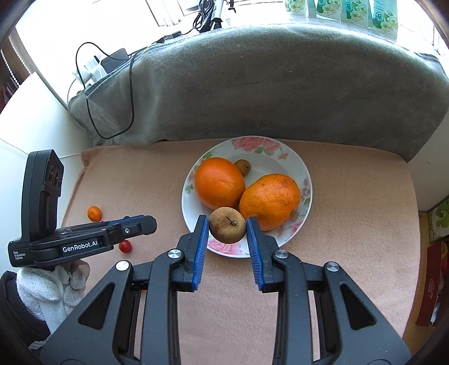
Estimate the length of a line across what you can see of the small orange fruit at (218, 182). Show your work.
Real size ≈ 6.4 cm
Endpoints: (194, 186), (243, 179)
Apparent size = √((243 - 194)² + (186 - 179)²) = 49 px
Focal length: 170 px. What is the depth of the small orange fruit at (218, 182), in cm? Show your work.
Distance from the camera = focal length · real size / apparent size = 170 · 6.4 / 49 = 22.2 cm
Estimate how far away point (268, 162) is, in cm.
25.4
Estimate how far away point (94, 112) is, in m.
0.272
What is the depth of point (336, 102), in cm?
17.1
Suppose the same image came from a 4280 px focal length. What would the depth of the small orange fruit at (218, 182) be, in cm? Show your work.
Distance from the camera = focal length · real size / apparent size = 4280 · 6.4 / 49 = 559.0 cm
